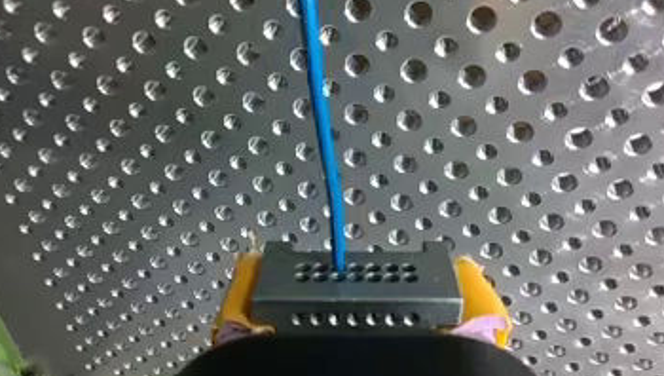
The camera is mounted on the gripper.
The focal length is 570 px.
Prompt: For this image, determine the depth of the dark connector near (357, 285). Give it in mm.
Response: 106 millimeters.

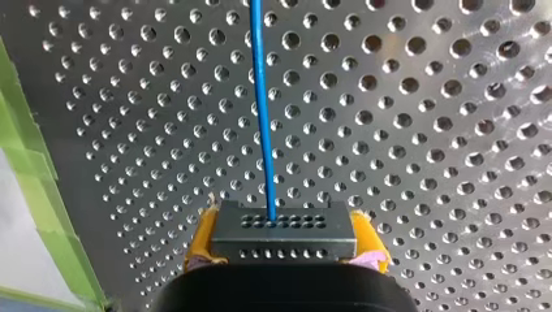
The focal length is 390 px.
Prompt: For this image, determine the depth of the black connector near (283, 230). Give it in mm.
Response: 106 millimeters.

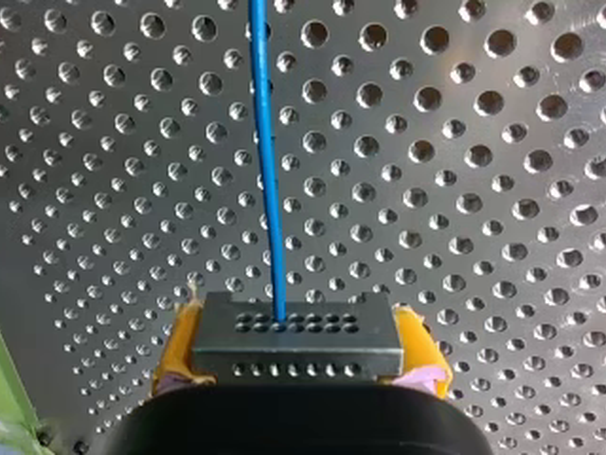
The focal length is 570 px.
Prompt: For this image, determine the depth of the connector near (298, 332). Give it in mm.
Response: 106 millimeters.

